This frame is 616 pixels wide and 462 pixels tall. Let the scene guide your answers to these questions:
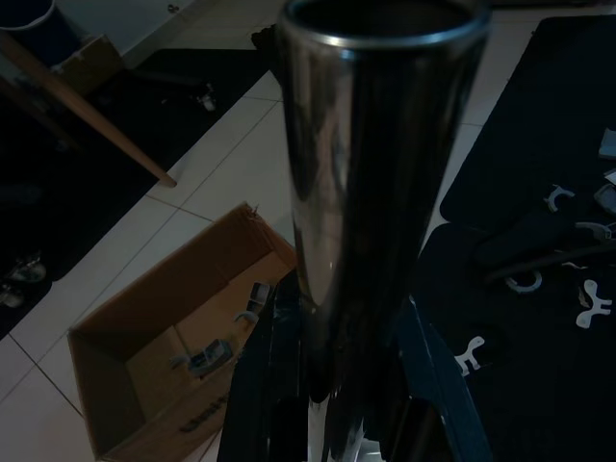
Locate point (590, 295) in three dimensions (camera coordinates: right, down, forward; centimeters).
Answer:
(44.0, 9.3, 59.5)

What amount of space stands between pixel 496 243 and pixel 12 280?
1.147m

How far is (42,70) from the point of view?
0.815m

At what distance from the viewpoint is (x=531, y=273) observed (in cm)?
64.5

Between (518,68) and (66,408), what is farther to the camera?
(518,68)

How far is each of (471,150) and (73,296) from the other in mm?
1034

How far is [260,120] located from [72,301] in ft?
2.389

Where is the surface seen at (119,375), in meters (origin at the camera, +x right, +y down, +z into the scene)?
(-0.372, 0.272, 0.733)

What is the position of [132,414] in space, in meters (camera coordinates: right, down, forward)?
(-0.319, 0.319, 0.674)

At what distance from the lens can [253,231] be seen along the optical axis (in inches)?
30.92

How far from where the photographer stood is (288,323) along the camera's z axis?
0.072m

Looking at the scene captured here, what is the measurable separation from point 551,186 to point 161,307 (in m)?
0.815

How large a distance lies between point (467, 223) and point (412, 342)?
29.14 inches

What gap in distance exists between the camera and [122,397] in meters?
0.692

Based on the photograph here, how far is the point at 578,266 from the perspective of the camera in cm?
62.7

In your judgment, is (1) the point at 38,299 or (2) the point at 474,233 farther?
(1) the point at 38,299

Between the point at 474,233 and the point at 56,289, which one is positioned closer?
the point at 474,233

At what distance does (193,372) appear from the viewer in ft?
2.321

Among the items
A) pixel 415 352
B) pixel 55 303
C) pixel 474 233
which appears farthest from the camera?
pixel 55 303

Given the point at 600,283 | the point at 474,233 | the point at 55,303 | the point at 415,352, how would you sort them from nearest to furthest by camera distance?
1. the point at 415,352
2. the point at 600,283
3. the point at 474,233
4. the point at 55,303

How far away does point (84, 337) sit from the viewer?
708 mm

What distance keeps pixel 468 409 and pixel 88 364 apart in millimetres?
763

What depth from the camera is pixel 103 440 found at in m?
0.560
